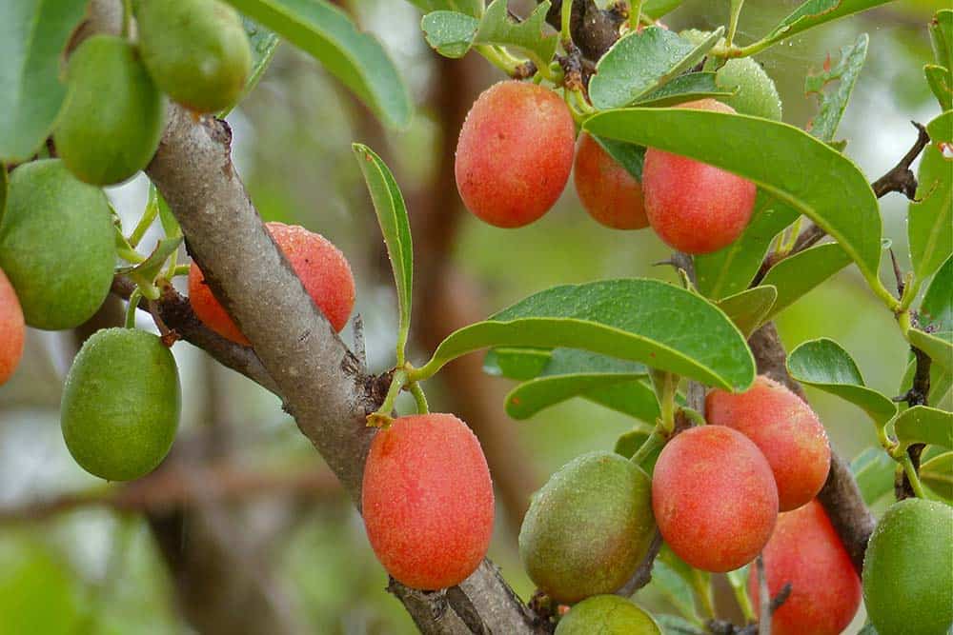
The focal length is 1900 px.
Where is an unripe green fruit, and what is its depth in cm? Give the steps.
Location: (588, 526)
Endpoints: (546, 591), (628, 462)
Apparent span = √((628 - 546)² + (591 - 462)²) = 153 px
Actual span ≈ 2.4 cm
Distance from the camera = focal length × actual span / apparent span = 1900 × 2.4 / 153 = 29.8 cm
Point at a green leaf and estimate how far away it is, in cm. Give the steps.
Location: (618, 330)
Endpoints: (453, 333), (744, 342)
Apparent span = √((744 - 453)² + (342 - 333)²) = 291 px
Actual span ≈ 4.0 cm
Distance from the camera = focal length × actual span / apparent span = 1900 × 4.0 / 291 = 26.1 cm
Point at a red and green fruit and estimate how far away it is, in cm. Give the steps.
Location: (428, 500)
Endpoints: (422, 414), (432, 589)
Apparent span = √((432 - 422)² + (589 - 414)²) = 175 px
Actual span ≈ 2.4 cm
Distance from the camera = focal length × actual span / apparent span = 1900 × 2.4 / 175 = 26.1 cm
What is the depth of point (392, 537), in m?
0.26
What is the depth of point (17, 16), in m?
0.22
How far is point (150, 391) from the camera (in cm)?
27.7
